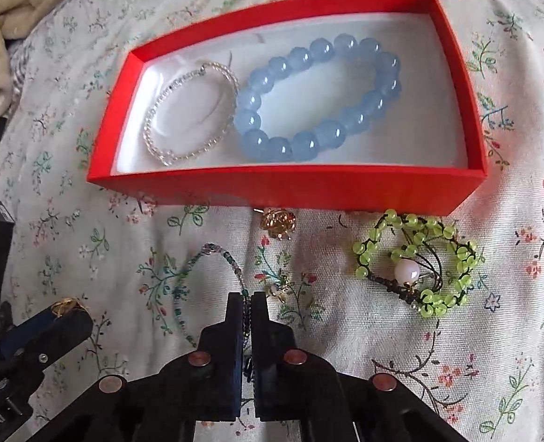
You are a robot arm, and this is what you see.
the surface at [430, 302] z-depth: 0.110 m.
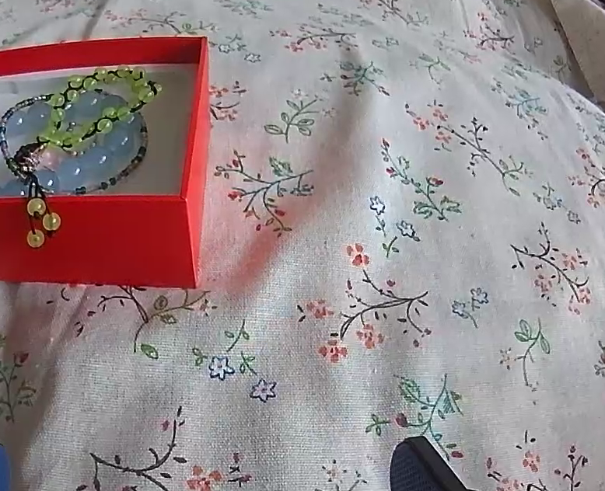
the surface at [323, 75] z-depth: 0.285 m.
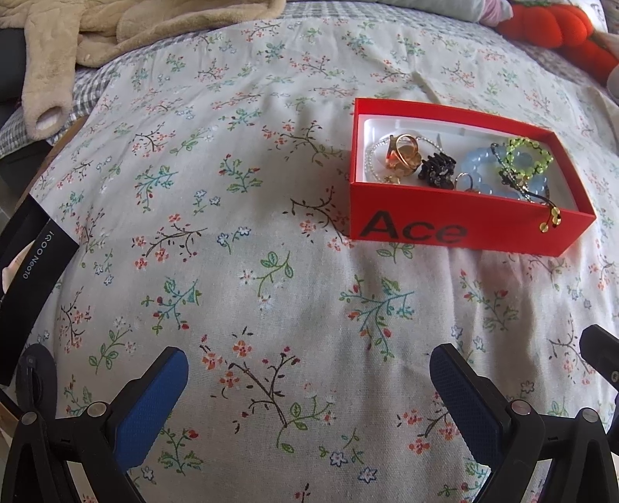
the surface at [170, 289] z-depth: 0.177 m.
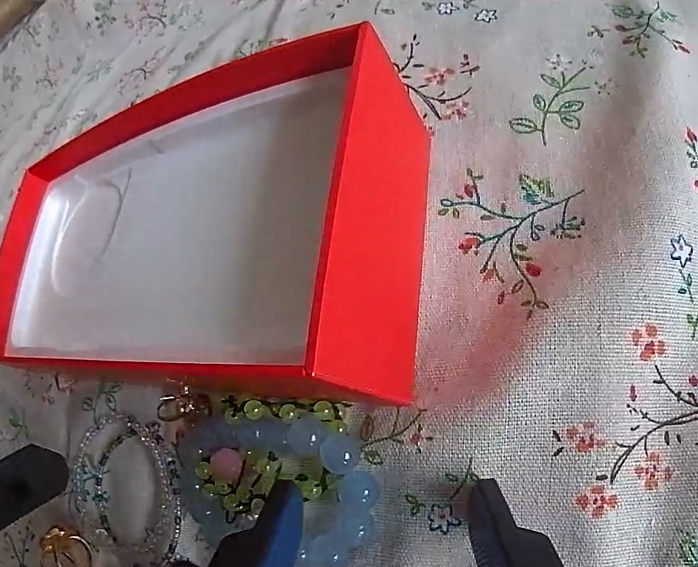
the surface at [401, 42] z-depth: 0.185 m.
